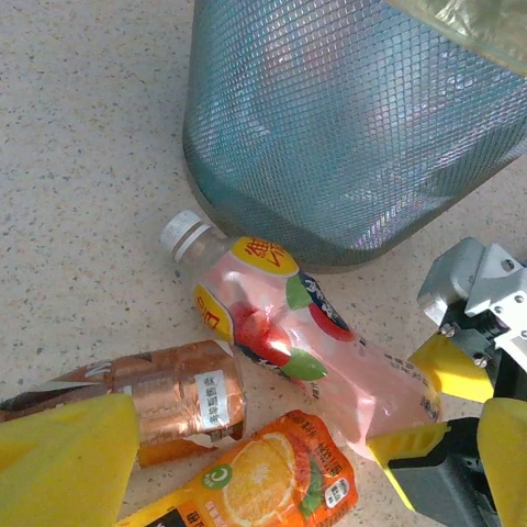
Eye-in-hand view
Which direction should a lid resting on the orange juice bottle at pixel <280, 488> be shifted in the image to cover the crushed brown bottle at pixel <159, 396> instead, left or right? left
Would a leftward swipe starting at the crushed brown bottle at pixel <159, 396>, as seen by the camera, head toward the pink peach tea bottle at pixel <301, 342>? no
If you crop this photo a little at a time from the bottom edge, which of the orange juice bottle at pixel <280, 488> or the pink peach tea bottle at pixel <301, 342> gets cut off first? the orange juice bottle
